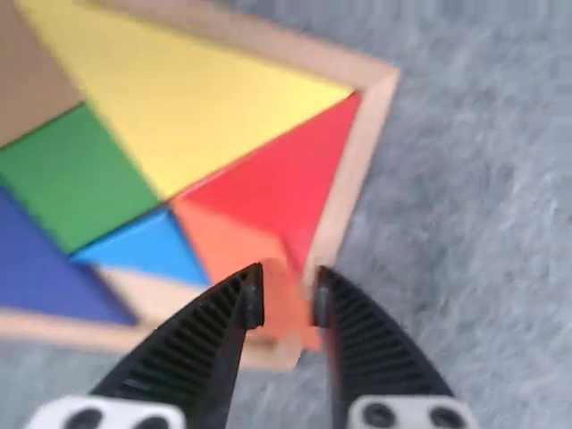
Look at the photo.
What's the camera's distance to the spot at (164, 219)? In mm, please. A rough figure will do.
131
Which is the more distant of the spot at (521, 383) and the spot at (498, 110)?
spot at (521, 383)
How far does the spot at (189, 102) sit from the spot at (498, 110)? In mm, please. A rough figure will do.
109
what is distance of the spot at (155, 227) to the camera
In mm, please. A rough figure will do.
131
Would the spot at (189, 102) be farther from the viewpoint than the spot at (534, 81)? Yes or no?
No
